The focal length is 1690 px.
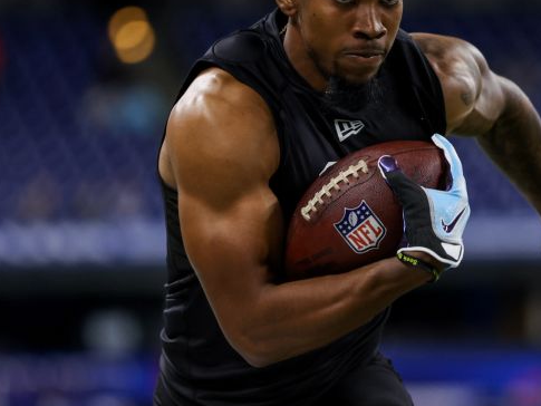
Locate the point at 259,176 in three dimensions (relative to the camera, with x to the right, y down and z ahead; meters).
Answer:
(-0.02, -0.06, 3.56)

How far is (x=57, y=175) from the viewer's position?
59.5ft

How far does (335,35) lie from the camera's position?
3612mm

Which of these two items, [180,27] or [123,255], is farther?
[180,27]

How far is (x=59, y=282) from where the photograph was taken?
1628 centimetres

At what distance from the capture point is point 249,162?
3.54 metres

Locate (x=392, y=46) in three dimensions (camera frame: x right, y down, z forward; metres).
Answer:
(0.28, -0.36, 3.85)

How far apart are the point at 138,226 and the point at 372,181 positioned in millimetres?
13052

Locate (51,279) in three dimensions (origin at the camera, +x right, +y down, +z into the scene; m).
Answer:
(-2.08, 0.73, 16.25)

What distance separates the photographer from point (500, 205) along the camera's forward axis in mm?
17922

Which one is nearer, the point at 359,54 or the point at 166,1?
the point at 359,54

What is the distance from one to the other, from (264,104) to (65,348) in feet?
47.7

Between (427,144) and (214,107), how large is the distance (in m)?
0.47

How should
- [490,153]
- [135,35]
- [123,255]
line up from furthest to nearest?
[135,35] > [123,255] > [490,153]

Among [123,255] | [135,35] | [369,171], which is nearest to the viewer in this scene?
[369,171]

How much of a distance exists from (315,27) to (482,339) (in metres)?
14.4

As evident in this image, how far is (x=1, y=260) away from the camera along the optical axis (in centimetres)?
1621

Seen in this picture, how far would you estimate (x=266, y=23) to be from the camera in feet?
12.8

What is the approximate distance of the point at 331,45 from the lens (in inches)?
143

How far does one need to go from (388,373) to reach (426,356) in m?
12.3

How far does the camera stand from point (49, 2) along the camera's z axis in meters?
22.1

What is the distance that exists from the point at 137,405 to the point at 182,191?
41.1 ft
